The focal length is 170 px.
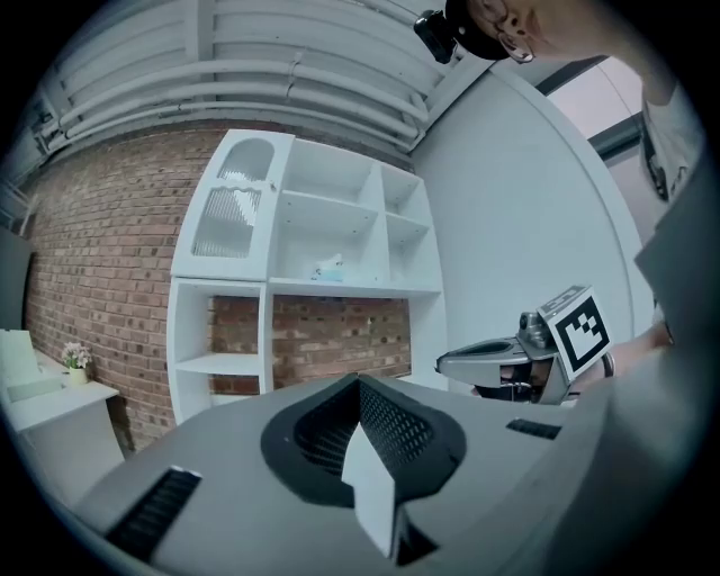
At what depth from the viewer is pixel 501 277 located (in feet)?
2.428

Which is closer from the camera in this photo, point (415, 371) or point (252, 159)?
point (252, 159)

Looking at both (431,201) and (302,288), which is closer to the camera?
(302,288)

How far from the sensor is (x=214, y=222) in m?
0.399

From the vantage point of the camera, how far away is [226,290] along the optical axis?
1.531 ft

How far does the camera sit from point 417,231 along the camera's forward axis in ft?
2.566

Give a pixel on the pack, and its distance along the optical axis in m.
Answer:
[330, 270], 0.542 m

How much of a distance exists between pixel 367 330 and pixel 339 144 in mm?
1318

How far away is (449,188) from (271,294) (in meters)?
1.267

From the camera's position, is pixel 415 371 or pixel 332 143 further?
pixel 332 143

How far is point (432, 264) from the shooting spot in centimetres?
74.5

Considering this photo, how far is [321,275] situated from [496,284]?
882mm

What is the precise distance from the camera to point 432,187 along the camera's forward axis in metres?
1.144

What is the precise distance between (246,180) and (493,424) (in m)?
0.713

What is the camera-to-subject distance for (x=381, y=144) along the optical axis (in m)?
1.165

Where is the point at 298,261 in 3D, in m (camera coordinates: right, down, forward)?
(-0.273, -0.119, 0.721)

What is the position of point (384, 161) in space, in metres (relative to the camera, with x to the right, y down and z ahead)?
(0.194, -1.035, 1.183)

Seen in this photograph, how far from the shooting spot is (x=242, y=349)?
2.032 feet
